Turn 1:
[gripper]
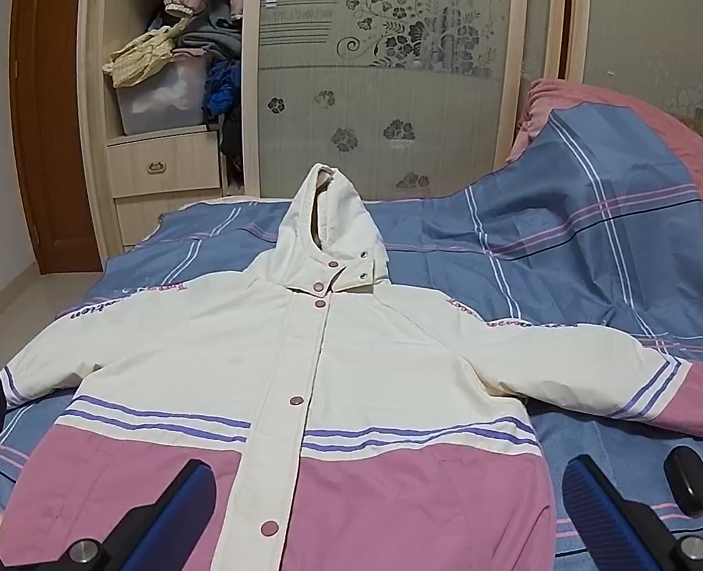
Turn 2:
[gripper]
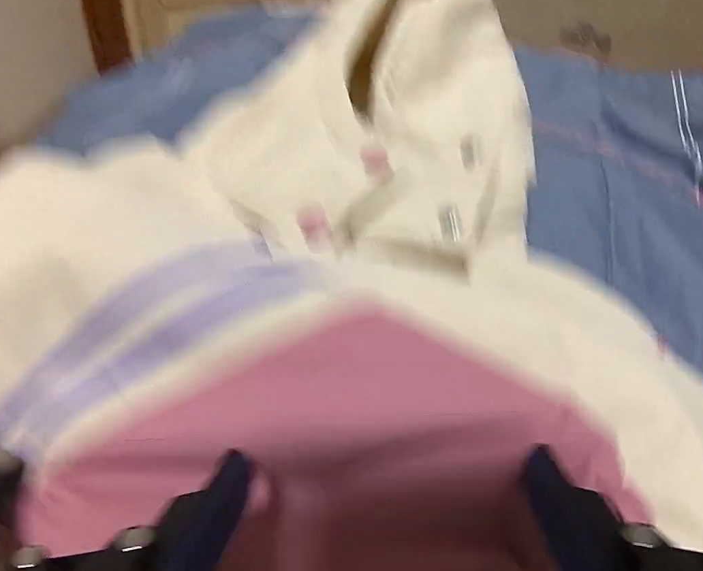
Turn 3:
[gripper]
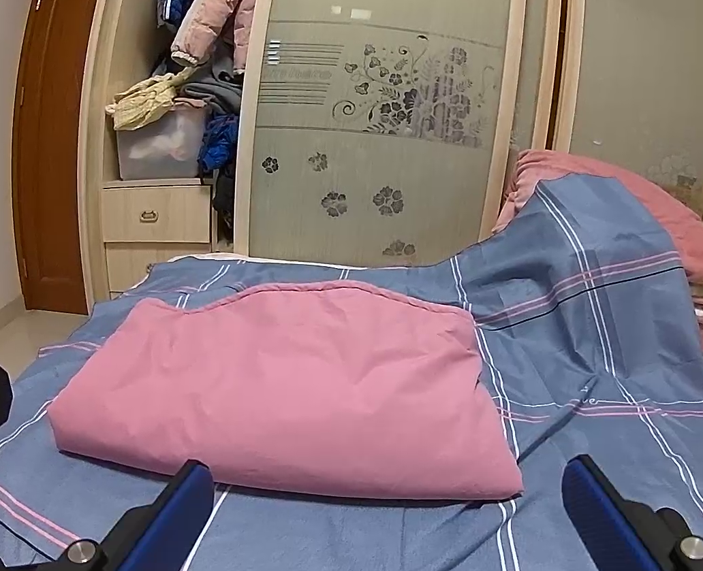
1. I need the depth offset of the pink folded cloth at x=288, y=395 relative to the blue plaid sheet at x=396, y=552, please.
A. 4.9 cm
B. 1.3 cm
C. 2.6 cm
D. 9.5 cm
D
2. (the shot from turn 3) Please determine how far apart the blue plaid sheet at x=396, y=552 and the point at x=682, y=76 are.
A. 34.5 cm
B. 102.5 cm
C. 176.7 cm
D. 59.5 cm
C
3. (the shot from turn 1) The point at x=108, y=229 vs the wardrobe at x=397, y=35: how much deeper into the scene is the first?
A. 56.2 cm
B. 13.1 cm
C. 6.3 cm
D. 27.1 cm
D
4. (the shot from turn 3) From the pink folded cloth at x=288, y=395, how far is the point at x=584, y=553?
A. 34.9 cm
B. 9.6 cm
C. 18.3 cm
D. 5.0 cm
A
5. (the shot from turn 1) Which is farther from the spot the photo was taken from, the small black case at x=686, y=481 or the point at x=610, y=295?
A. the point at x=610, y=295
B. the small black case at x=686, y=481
A
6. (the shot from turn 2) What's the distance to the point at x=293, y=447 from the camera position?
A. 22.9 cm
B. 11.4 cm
B
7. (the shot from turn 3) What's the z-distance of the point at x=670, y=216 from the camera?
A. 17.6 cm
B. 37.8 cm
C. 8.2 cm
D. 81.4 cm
D
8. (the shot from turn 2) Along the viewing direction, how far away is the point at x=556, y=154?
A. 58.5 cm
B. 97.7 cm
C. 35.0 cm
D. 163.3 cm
C
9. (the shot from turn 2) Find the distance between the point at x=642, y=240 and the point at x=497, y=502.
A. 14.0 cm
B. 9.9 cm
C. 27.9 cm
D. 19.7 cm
C
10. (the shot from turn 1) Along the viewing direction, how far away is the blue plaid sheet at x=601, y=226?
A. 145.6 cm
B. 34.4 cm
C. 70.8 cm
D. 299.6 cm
C
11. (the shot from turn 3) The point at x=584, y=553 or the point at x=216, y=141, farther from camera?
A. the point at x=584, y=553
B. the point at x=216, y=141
B
